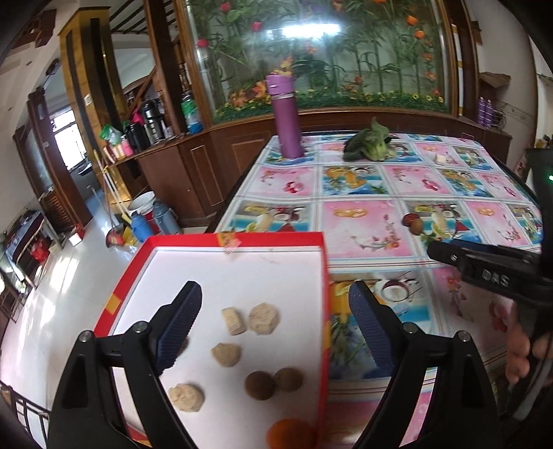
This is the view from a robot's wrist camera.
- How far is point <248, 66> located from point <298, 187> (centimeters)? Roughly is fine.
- 117cm
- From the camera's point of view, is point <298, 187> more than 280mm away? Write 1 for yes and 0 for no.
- 1
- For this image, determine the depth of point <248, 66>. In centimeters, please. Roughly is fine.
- 106cm
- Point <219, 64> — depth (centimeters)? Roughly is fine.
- 106cm
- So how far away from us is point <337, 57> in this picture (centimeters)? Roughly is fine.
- 96cm
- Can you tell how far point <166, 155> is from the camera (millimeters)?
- 1275mm
